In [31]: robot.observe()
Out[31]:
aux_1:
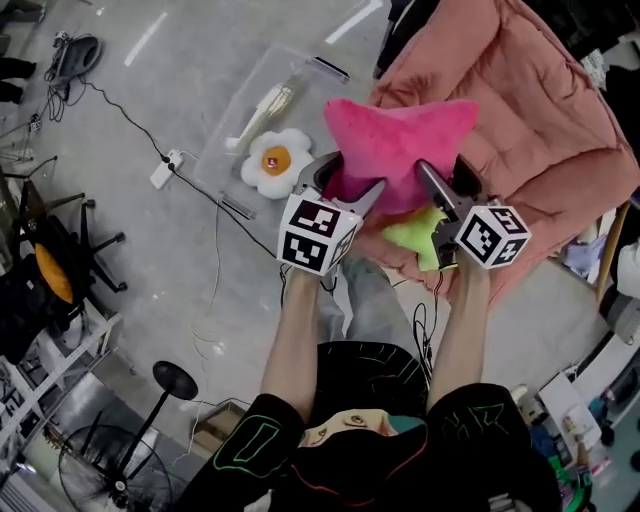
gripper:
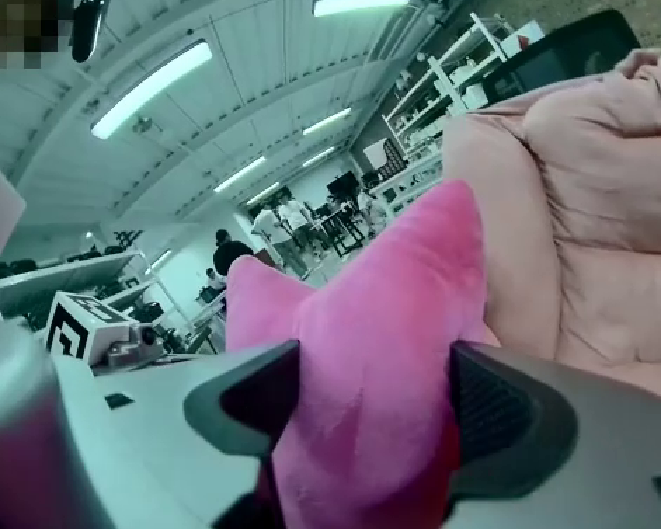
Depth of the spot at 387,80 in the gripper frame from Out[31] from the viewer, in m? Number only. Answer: 3.41
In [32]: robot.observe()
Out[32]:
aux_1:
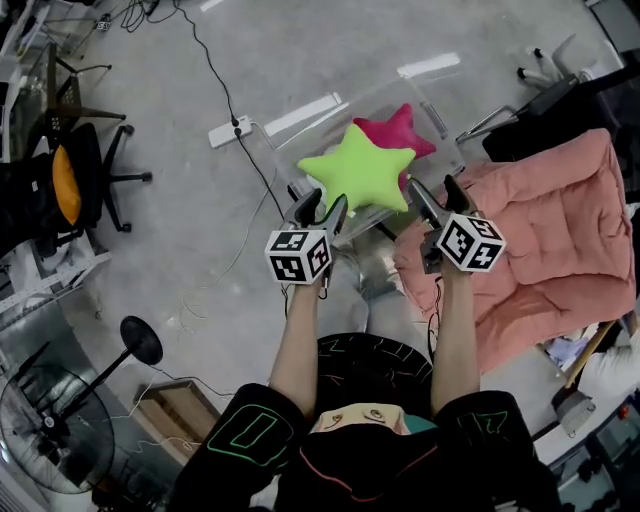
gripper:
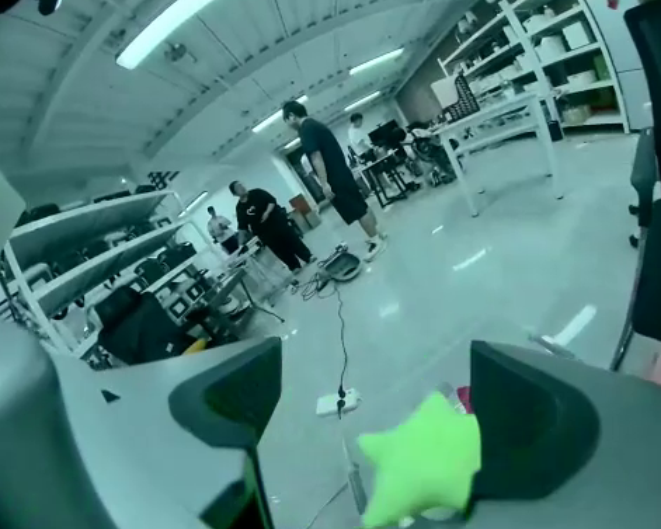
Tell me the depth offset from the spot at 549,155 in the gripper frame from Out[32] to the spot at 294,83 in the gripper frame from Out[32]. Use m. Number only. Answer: 2.38
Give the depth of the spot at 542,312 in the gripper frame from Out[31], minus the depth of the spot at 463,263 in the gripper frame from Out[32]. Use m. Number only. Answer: -0.98
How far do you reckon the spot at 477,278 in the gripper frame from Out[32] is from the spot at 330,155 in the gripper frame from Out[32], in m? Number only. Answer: 1.51
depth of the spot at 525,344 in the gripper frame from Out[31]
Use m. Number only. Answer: 0.19
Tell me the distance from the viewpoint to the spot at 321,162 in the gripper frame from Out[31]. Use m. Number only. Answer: 5.04
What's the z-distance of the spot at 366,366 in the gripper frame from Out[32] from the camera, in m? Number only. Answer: 1.05
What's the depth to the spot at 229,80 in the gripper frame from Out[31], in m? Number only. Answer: 1.93
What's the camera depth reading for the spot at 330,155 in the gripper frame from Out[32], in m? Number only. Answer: 1.69
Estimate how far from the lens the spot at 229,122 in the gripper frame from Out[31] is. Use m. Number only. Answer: 2.60
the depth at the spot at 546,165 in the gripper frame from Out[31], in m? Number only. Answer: 0.16
